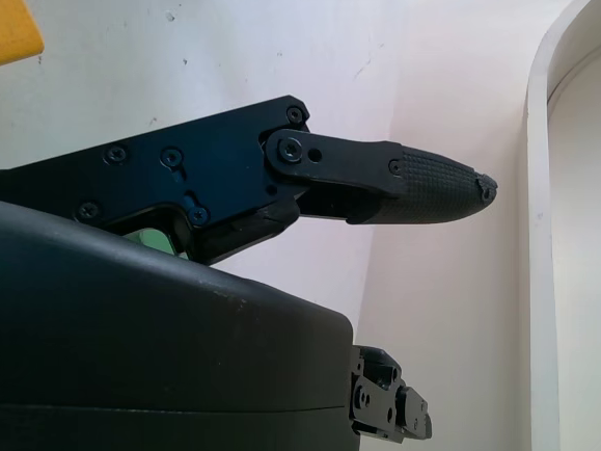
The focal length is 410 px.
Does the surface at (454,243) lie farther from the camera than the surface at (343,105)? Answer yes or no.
yes
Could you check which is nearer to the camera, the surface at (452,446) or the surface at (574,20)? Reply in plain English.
The surface at (452,446), I think.
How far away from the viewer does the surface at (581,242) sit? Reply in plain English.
It's about 683 mm away.
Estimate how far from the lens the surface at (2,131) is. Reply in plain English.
Looks like 162 mm.
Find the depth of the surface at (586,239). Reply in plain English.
Somewhere near 682 mm.
